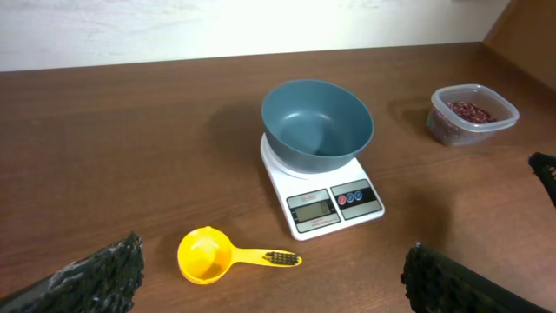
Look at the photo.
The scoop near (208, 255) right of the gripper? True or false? false
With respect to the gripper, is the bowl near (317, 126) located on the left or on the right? right
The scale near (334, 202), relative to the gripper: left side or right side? right
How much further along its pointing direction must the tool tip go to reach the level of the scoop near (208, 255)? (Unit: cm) 19.6 cm
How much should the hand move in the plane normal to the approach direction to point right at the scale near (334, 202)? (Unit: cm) right by 8.5 cm, then down by 17.4 cm
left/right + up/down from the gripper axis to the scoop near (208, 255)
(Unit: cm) left by 8.8 cm, then down by 19.7 cm
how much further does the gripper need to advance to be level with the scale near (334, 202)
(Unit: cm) 27.9 cm
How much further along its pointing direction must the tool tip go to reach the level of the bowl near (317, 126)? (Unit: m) 0.393 m
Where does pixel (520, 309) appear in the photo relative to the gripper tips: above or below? below
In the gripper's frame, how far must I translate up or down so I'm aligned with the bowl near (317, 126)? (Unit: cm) down by 9.6 cm
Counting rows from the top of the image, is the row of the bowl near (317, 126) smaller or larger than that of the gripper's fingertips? smaller
